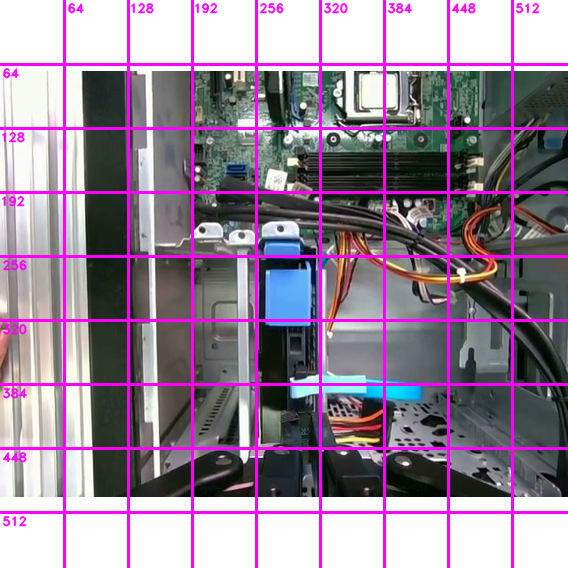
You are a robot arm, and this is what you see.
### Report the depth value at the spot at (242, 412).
6.7 in, roughly.

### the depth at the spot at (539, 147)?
Roughly 12.1 in.

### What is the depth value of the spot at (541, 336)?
Roughly 7.7 in from the viewpoint.

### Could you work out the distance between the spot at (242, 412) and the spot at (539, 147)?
Straight line: 13.2 in.

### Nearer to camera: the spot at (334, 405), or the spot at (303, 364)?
The spot at (303, 364) is nearer.

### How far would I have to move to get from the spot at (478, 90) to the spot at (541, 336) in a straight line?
Looks like 8.9 in.

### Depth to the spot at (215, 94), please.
I'd say 11.6 in.

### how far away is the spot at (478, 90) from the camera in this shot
11.9 in from the camera.

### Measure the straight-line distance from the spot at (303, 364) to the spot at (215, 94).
Somewhere around 9.7 in.

